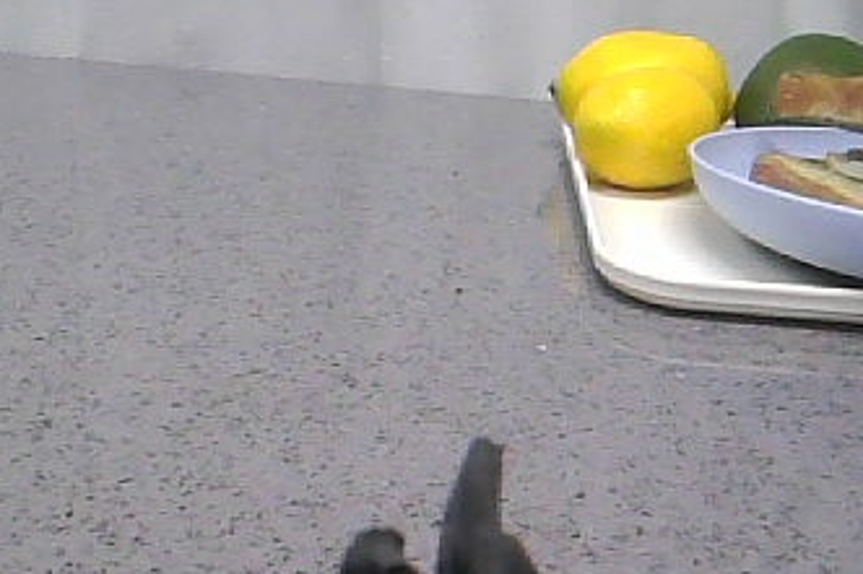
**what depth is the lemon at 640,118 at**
The camera sees the lemon at 640,118 at a depth of 568 millimetres.

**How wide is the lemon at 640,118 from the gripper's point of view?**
The span of the lemon at 640,118 from edge to edge is 66 millimetres.

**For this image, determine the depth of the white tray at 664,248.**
The white tray at 664,248 is at a depth of 522 millimetres.

